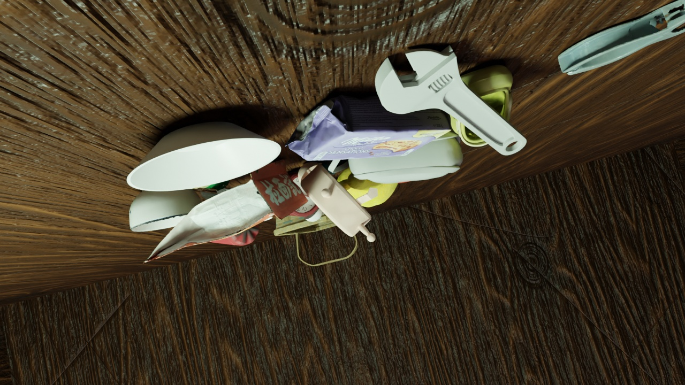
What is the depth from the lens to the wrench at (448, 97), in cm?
56.5
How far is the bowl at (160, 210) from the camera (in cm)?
77.6
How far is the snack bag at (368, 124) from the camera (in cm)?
61.3
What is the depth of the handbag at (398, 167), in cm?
82.4
